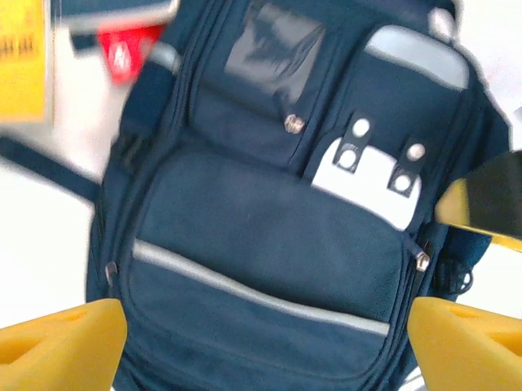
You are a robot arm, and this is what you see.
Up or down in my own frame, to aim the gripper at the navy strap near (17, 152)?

Down.

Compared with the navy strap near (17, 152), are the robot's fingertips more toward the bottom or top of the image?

Bottom.

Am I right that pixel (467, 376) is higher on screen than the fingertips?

No.

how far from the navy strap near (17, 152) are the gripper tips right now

Approximately 32.1 centimetres.

